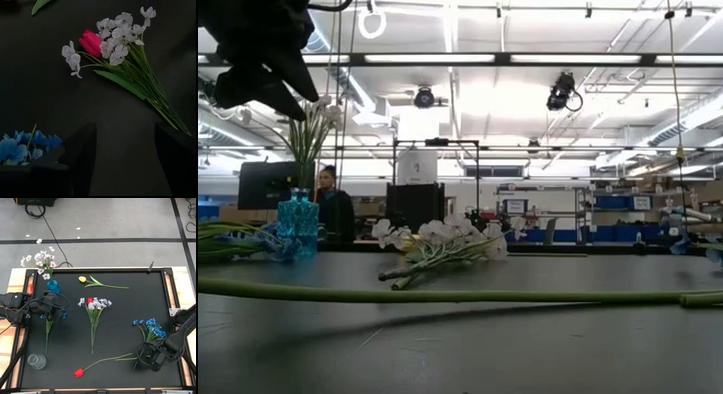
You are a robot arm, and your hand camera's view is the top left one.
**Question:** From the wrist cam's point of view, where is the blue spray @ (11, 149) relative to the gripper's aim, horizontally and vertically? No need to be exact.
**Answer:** The offset is 0.12 metres left and 0.07 metres down.

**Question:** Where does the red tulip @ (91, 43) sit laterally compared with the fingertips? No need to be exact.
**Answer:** Estimate: 0.04 metres left.

